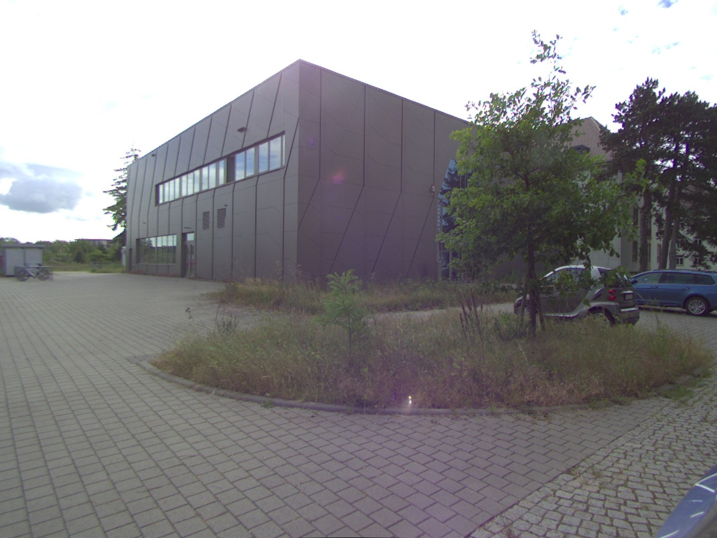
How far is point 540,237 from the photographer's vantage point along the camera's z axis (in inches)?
325

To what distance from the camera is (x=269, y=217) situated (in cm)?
2150

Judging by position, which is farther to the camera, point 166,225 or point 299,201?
point 166,225

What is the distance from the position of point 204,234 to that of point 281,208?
30.0 feet

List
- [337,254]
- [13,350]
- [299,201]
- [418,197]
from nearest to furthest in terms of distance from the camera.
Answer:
[13,350] < [299,201] < [337,254] < [418,197]

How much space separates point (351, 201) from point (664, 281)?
13089mm

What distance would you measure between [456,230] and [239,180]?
16931 millimetres

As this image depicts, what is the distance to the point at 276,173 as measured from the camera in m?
21.1

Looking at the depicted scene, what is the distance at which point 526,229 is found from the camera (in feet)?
24.9

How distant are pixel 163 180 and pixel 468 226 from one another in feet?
101

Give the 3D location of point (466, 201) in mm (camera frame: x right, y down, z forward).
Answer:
(1903, -1139, 7881)

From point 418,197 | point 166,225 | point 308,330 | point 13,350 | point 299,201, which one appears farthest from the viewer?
point 166,225

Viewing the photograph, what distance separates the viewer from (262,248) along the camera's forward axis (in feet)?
72.5

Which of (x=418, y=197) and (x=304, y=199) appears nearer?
(x=304, y=199)

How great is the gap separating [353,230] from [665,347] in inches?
642

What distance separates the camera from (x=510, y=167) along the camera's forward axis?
27.0 feet

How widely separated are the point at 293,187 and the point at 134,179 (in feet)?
87.8

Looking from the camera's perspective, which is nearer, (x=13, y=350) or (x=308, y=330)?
(x=308, y=330)

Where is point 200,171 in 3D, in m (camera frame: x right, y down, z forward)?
(-10.25, -6.11, 28.62)

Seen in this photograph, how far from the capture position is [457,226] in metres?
10.0

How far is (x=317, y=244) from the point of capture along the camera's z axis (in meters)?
20.4

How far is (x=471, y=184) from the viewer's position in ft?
30.2

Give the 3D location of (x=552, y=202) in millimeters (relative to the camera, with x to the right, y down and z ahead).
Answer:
(3341, -1095, 7716)
